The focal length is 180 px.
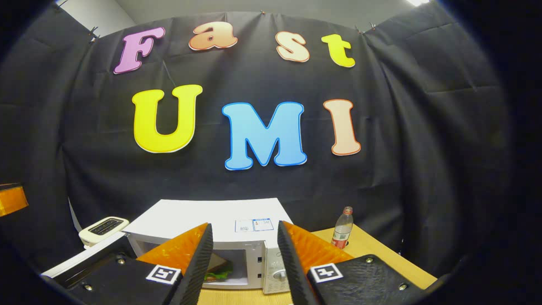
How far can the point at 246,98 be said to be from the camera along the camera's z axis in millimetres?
707

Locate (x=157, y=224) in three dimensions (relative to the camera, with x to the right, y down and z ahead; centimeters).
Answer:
(-27.5, 21.0, 34.4)

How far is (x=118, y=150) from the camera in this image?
0.549m

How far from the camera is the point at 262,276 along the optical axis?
0.332 meters

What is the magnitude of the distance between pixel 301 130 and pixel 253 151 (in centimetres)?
23.7

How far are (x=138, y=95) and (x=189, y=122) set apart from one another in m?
0.287

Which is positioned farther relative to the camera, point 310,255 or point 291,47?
point 291,47

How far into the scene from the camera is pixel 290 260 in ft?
0.294

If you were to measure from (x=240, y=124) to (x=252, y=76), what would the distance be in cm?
25.4

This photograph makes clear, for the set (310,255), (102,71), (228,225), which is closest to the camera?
(310,255)

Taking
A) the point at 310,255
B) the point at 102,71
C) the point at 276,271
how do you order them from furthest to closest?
the point at 102,71
the point at 276,271
the point at 310,255

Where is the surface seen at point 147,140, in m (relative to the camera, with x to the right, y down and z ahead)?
(-0.490, -0.056, 0.589)

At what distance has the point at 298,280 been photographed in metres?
0.066

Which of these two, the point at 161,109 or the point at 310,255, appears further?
the point at 161,109

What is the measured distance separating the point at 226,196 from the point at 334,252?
2.144 feet

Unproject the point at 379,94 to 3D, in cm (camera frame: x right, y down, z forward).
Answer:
(64.2, -36.3, 83.4)

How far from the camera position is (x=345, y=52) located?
2.762 feet

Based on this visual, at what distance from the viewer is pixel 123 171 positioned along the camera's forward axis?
0.559 metres

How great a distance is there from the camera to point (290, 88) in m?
0.757

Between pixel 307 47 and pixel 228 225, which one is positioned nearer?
pixel 228 225

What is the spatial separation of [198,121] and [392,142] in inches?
38.16

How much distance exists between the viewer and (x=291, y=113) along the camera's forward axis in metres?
0.758

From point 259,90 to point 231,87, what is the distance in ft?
0.389
